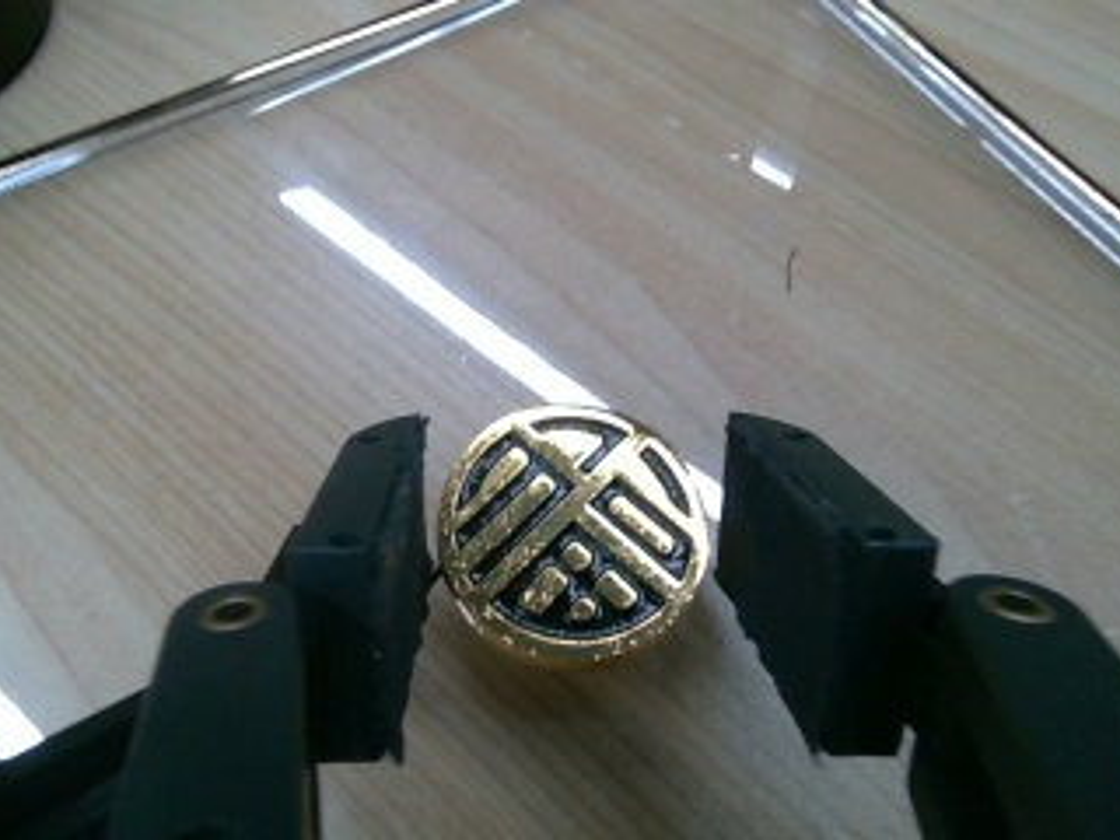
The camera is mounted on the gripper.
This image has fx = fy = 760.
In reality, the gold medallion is 3.1cm wide.
